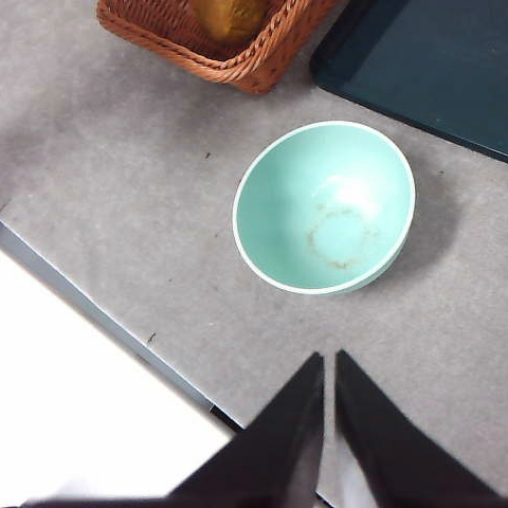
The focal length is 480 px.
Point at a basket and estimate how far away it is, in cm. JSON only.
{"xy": [164, 26], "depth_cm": 46.3}
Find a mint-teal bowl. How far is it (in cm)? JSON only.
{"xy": [324, 203], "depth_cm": 35.7}
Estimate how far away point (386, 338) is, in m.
0.32
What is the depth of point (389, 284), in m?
0.33
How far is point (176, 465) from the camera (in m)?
0.33
